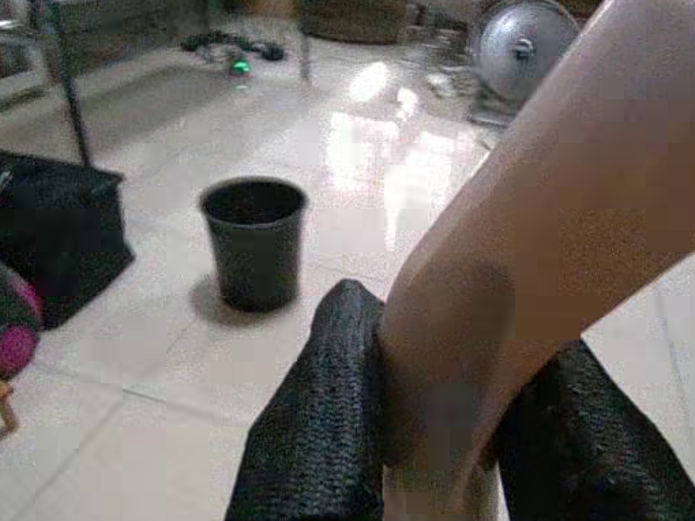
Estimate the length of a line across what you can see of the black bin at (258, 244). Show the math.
True size ≈ 17.1 cm
Edges: (213, 244), (299, 244)
Size in pixels = 299 - 213 = 86 px
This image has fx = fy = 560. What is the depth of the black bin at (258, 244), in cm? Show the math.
Depth = focal length * true size / size in pixels = 560 * 17.1 / 86 = 111.3 cm
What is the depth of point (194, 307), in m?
1.215
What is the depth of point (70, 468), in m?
0.883
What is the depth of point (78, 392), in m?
1.000
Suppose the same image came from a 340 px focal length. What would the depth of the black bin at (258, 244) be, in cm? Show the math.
Depth = focal length * true size / size in pixels = 340 * 17.1 / 86 = 67.6 cm
